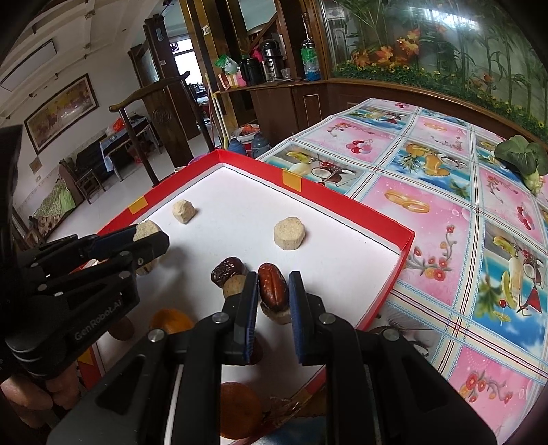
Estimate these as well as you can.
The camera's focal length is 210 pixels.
> i need the depth for the spot at (318,102)
~1.23m.
> Check whether the spot at (179,148) lies at a greater depth than the spot at (420,249). Write 1 for yes and 0 for no.
1
> in the picture how much farther away the spot at (122,140) is than the spot at (303,124)
~1.24m.
